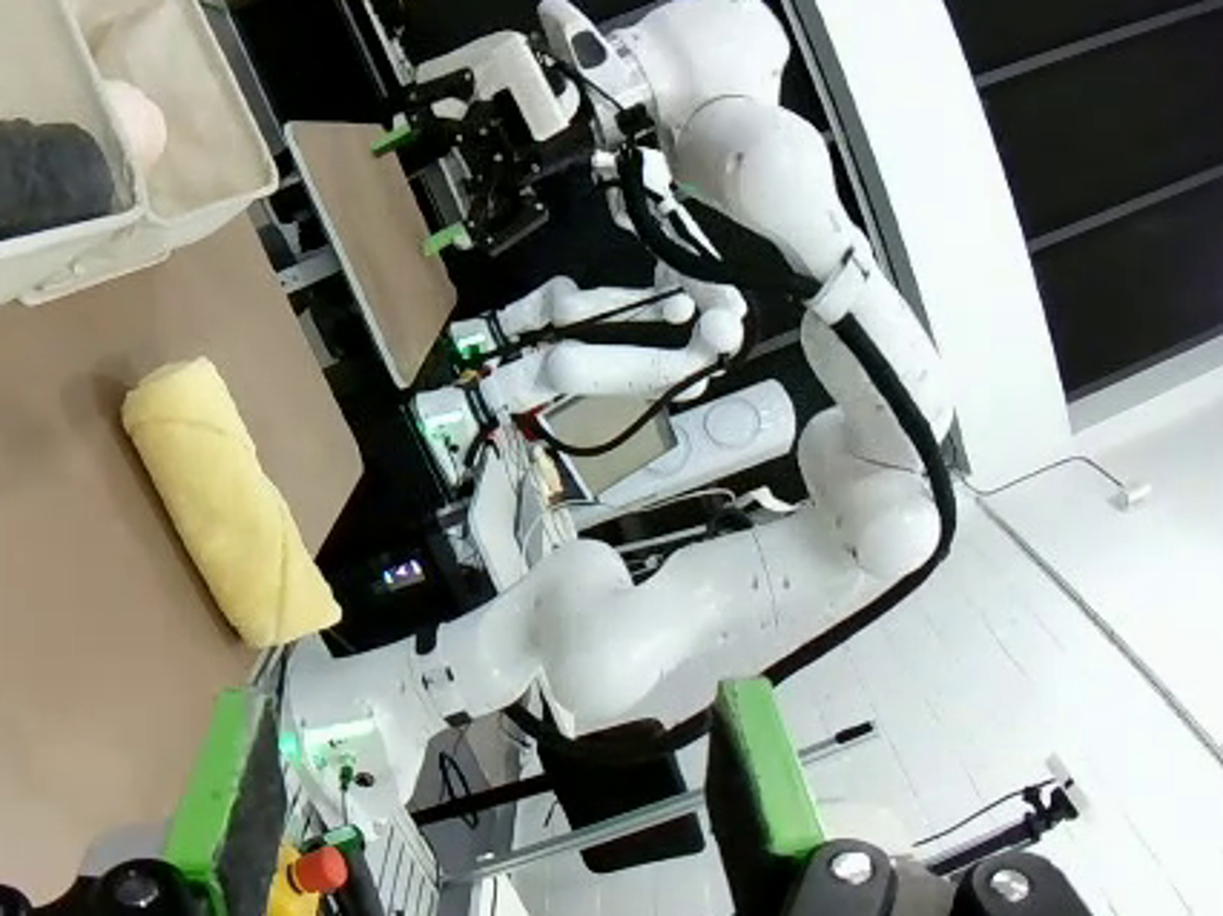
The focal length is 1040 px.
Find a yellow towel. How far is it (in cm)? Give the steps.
Location: (239, 529)
Edges: (157, 371), (295, 639)
Span in pixels = sqrt((295 - 157)^2 + (639 - 371)^2) = 301 px
Actual span ≈ 21.4 cm
Distance = focal length * actual span / span in pixels = 1040 * 21.4 / 301 = 73.9 cm
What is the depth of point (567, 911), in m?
2.981
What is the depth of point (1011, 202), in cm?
396.6
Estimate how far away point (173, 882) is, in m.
0.097
